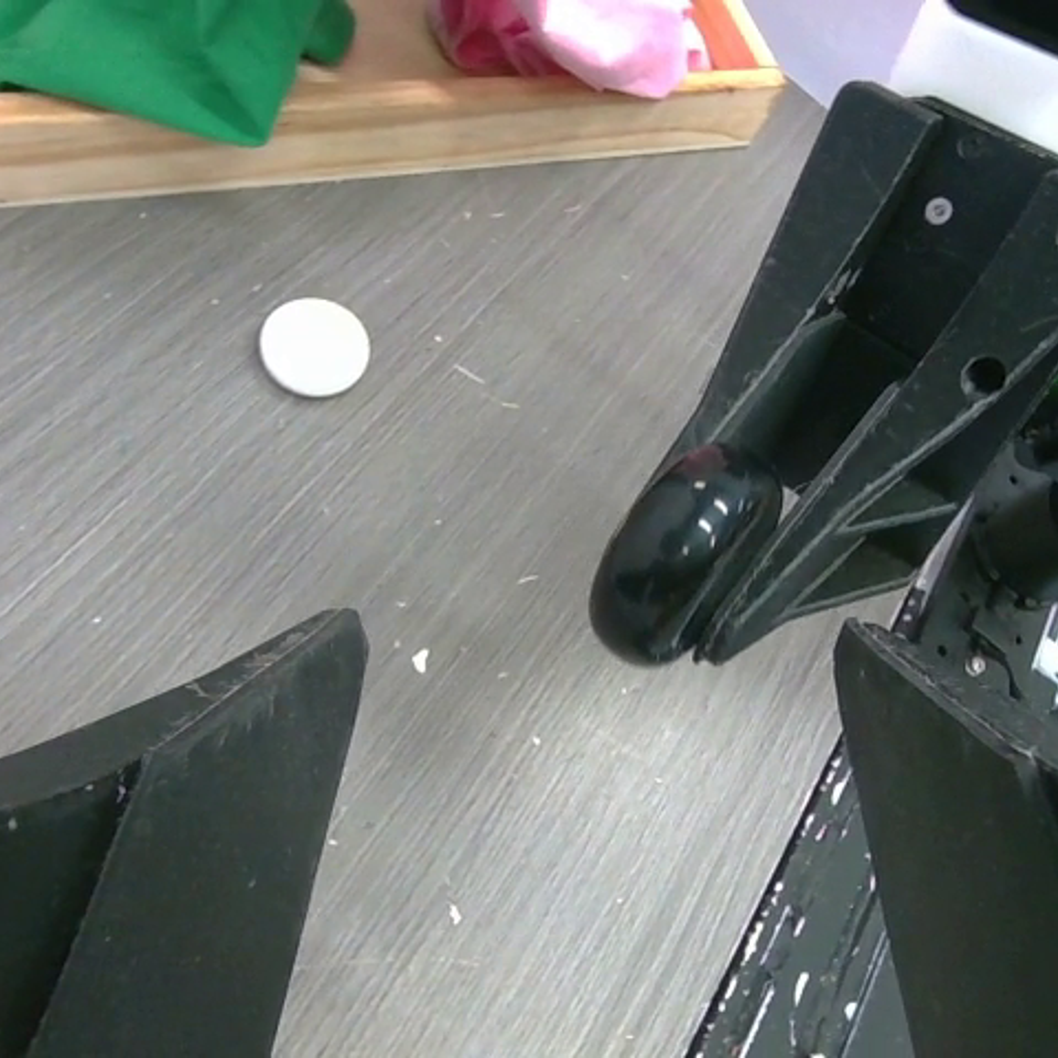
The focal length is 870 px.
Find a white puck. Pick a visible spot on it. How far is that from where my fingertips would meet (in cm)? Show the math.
Where the fingertips would meet: pixel (596, 631), depth ≈ 14.9 cm
White puck: pixel (311, 336), depth ≈ 40.6 cm
Forward = object depth - fingertip depth = 40.6 - 14.9 = 25.7 cm
Right of the fingertips ≈ -13.8 cm
Down from the fingertips ≈ -10.9 cm
Distance = √(forward² + right² + down²) = √(25.7² + (-13.8)² + (-10.9)²) = 31.1 cm
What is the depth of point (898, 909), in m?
0.118
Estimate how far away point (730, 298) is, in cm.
53.3
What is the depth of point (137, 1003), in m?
0.080
